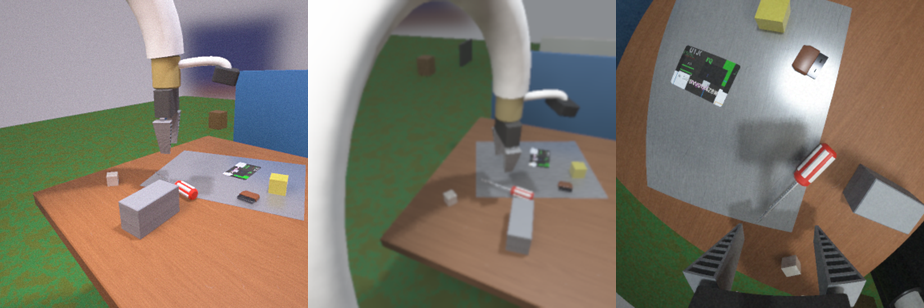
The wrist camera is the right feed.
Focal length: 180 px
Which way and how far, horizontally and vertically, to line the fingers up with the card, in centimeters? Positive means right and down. [-9.3, -14.6]
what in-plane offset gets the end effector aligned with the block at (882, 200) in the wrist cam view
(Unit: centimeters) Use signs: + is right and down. [10.7, -1.0]
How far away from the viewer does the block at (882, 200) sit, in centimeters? 17.1
